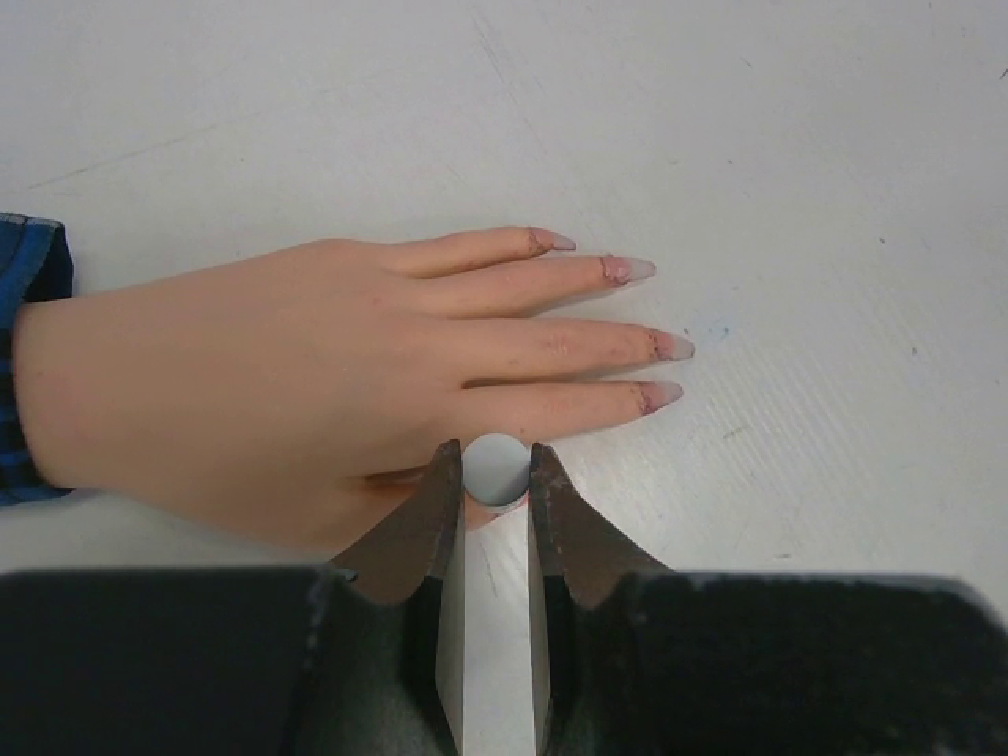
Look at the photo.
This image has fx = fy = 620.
Question: If the round grey brush cap near [495, 460] were slid to the blue plaid sleeve near [37, 266], which way would it move in the image, down or up?
Answer: up

Question: What horizontal direction, left or right, takes the blue plaid sleeve near [37, 266] to the round grey brush cap near [495, 460] in this picture?
Answer: right

